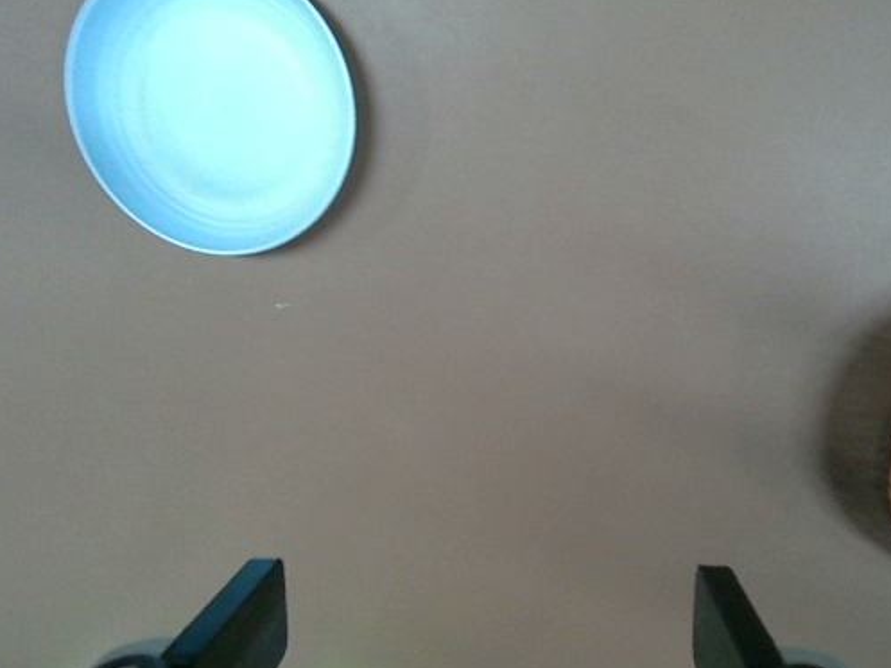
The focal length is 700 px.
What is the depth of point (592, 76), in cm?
47.4
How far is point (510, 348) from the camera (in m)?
0.53
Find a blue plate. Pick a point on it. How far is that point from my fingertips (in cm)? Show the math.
Where the fingertips would meet: pixel (490, 605), depth ≈ 16.4 cm
Blue plate: pixel (212, 111), depth ≈ 48.8 cm
Ahead = object depth - fingertip depth = 48.8 - 16.4 = 32.4 cm
Right of the fingertips ≈ -21.7 cm
Down from the fingertips ≈ -22.5 cm
Straight-line distance = √(ahead² + right² + down²) = √(32.4² + (-21.7)² + (-22.5)²) = 45.0 cm
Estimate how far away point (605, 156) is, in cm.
48.9
